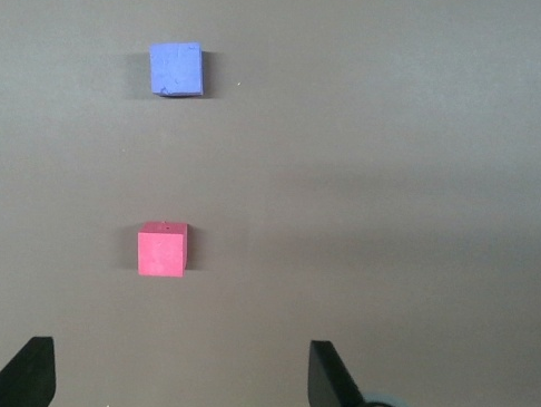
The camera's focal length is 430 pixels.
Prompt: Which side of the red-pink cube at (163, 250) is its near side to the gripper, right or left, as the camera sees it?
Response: right

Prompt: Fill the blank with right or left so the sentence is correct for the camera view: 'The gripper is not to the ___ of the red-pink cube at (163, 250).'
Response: left

